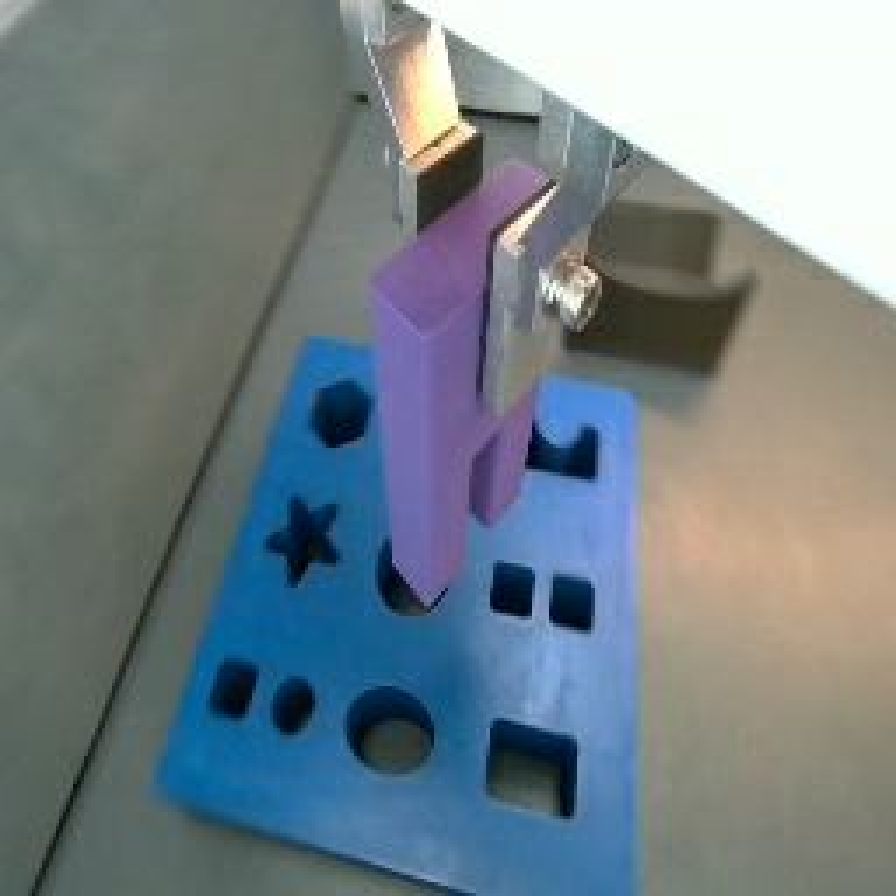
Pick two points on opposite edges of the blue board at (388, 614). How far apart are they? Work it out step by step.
Actual span ≈ 22.7 cm
Endpoints: (222, 586), (636, 656)
Apparent span = sqrt((636 - 222)^2 + (656 - 586)^2) = 420 px
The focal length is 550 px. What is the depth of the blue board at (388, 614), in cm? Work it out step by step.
Depth = focal length * actual span / apparent span = 550 * 22.7 / 420 = 29.7 cm
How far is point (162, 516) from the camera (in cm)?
37.0
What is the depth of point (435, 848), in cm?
25.0
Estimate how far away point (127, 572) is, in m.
0.346
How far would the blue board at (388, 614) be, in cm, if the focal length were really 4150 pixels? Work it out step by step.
Depth = focal length * actual span / apparent span = 4150 * 22.7 / 420 = 224.3 cm
